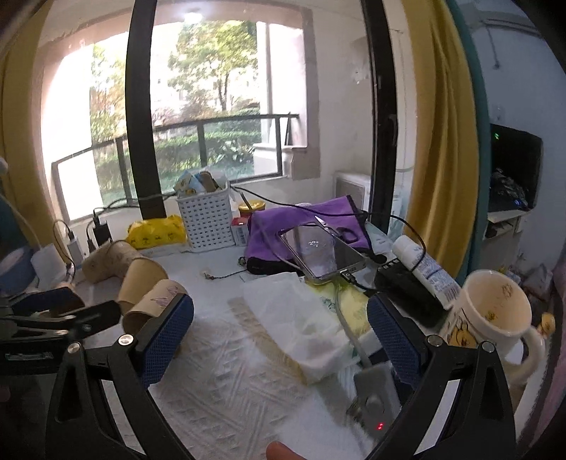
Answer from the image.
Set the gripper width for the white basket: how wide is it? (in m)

0.095

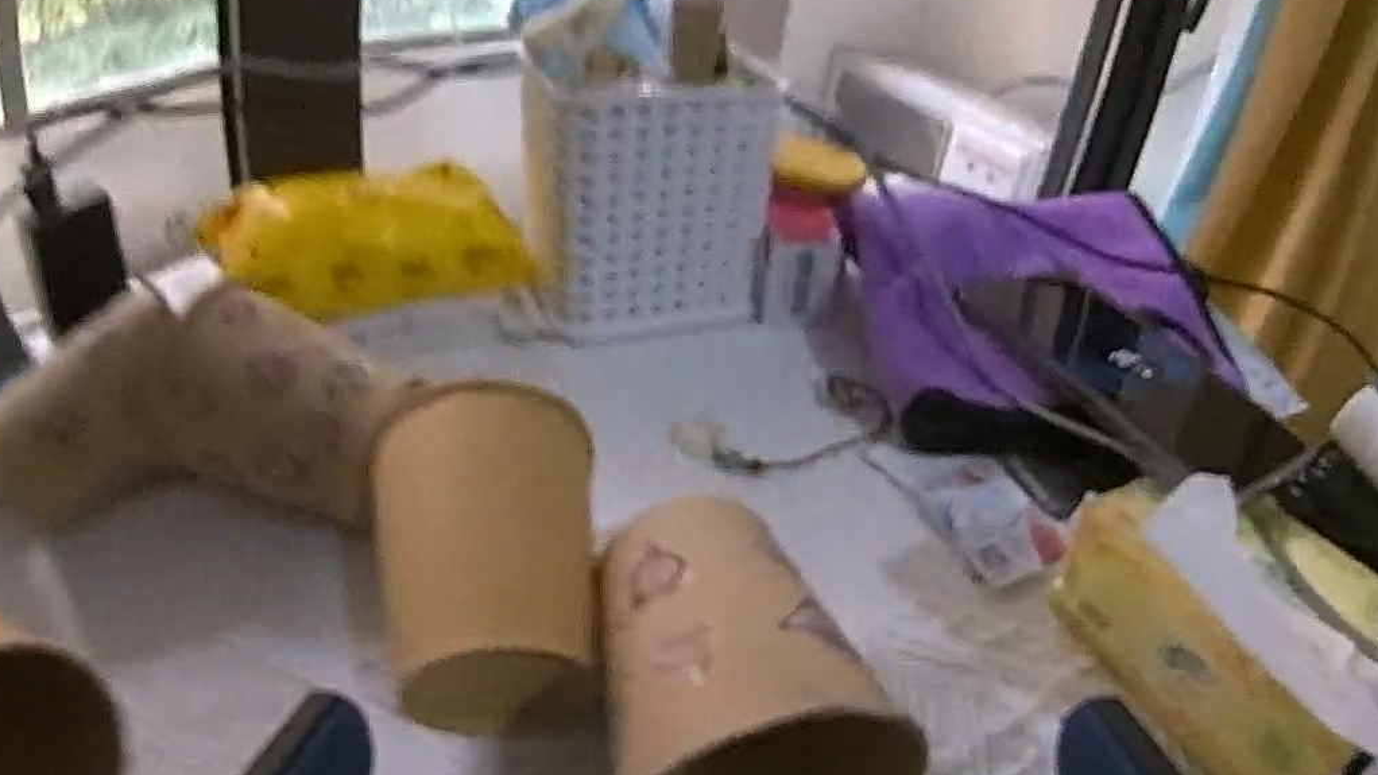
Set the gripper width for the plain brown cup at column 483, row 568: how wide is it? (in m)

0.058

